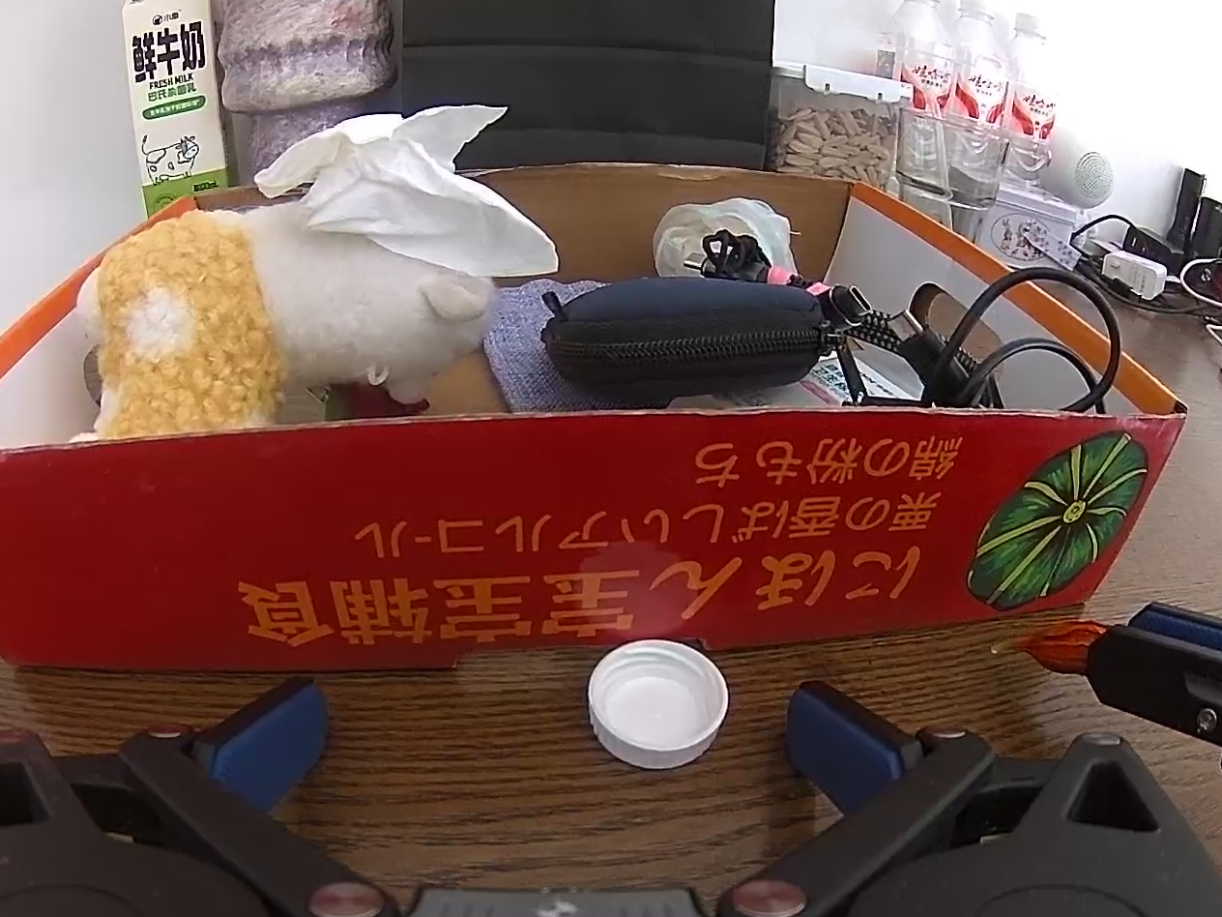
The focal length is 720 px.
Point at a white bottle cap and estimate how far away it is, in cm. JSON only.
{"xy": [654, 696], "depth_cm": 15.2}
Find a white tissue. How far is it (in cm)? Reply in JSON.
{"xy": [385, 182], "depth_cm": 16.5}
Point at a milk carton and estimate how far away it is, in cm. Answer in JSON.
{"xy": [170, 38], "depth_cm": 39.6}
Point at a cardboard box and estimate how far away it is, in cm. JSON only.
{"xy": [422, 540], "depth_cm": 13.6}
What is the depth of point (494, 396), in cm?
26.6
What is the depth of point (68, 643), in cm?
15.0
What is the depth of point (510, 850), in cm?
13.2
